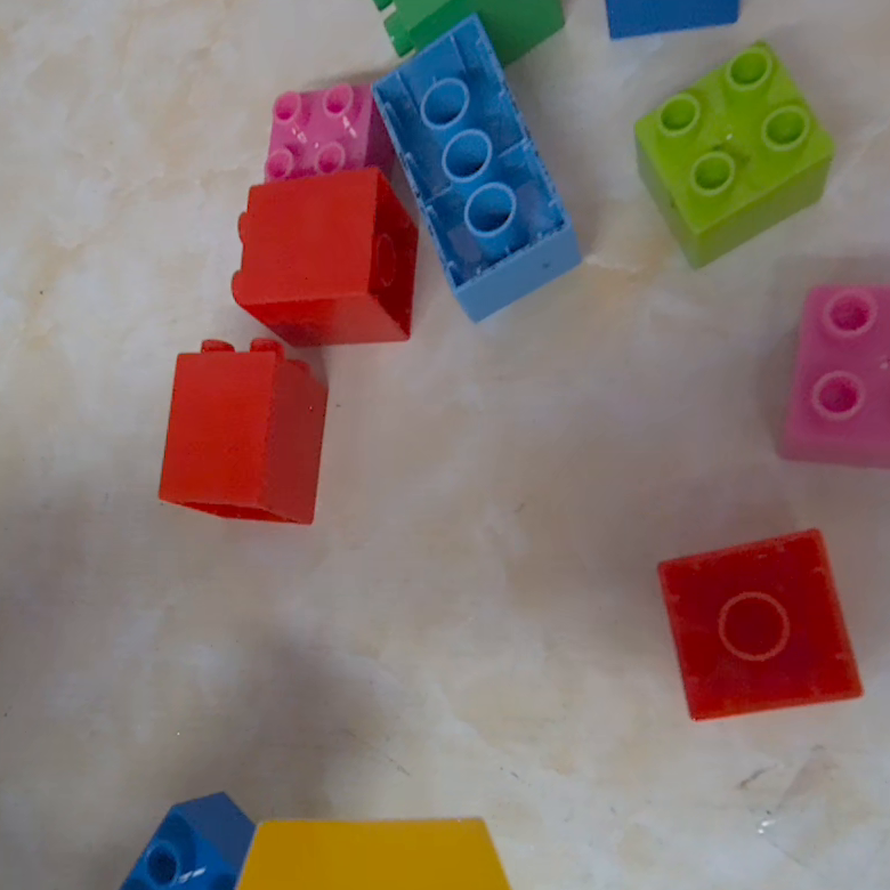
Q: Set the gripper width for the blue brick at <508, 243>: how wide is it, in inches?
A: Around 1.3 in.
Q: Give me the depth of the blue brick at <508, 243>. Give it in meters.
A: Around 0.194 m.
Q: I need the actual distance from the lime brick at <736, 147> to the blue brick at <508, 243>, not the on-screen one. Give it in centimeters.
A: Around 5.4 cm.
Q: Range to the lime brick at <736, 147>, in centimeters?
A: Around 17.3 cm.
